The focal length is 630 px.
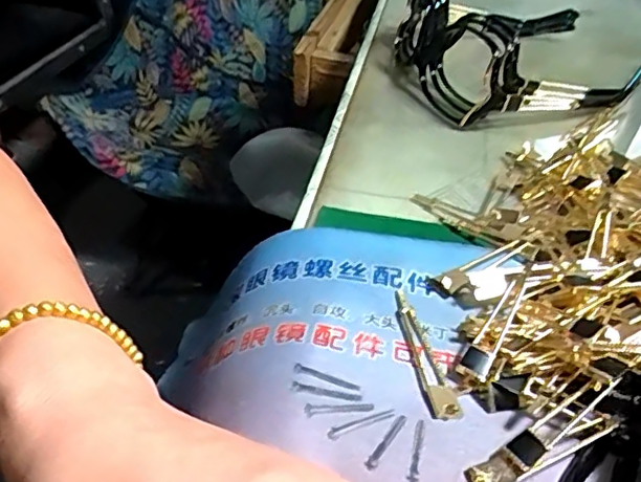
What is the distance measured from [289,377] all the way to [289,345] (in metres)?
0.017

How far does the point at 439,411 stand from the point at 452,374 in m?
0.020

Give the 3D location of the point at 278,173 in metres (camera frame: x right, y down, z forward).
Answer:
(-0.045, -0.072, 0.670)

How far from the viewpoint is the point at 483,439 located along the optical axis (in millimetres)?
225

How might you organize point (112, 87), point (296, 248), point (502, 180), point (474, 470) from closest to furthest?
point (474, 470) < point (296, 248) < point (502, 180) < point (112, 87)

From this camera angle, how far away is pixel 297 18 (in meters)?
1.299

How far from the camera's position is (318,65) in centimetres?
60.2

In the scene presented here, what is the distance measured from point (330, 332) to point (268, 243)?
0.240 ft

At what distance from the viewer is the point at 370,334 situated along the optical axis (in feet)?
0.844

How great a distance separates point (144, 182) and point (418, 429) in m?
0.961

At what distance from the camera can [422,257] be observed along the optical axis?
293 millimetres

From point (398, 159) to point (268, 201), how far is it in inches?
13.09

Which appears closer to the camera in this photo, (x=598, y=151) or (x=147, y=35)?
(x=598, y=151)

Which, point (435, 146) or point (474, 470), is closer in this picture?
point (474, 470)

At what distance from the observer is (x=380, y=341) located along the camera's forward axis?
0.840 feet

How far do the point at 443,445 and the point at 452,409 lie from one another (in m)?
0.014

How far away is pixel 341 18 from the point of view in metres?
0.632

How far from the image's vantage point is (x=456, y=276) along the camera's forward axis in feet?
0.924

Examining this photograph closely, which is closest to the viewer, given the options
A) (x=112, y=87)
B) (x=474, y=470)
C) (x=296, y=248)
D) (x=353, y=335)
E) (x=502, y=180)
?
(x=474, y=470)

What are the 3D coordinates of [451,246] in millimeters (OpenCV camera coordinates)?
(63, 3, 301)

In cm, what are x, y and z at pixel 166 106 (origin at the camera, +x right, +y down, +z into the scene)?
(-29.9, -26.0, 121.4)

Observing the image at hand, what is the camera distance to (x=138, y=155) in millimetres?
1123
